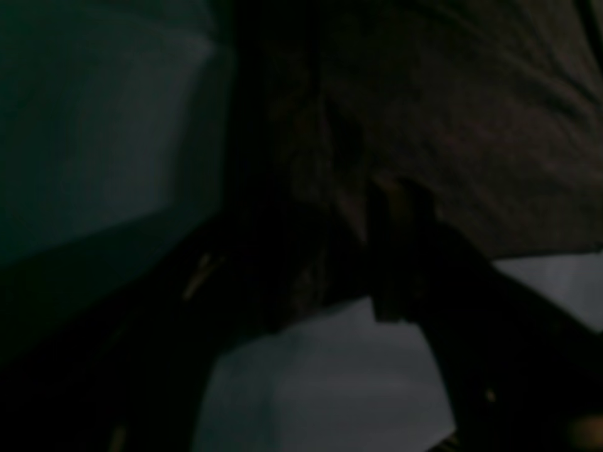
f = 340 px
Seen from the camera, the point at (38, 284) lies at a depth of 9.0 cm.
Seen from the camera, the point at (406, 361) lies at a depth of 16.2 cm.
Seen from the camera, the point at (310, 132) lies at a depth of 11.5 cm.
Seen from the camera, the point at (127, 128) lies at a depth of 9.6 cm.
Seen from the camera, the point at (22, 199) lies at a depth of 8.7 cm.
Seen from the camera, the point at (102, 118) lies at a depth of 9.3 cm.
